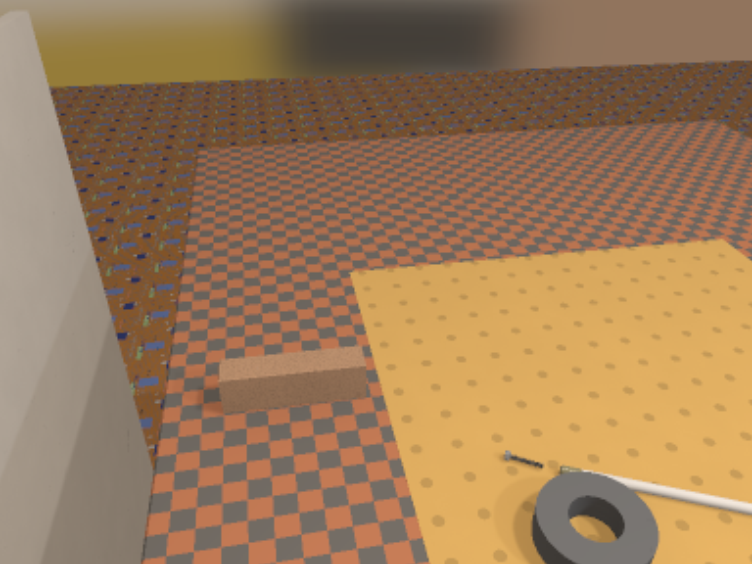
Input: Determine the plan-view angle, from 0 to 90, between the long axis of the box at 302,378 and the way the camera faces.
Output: 80°
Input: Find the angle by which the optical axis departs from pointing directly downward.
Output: 57°
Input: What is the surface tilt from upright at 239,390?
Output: 0°
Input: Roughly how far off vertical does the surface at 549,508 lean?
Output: 90°
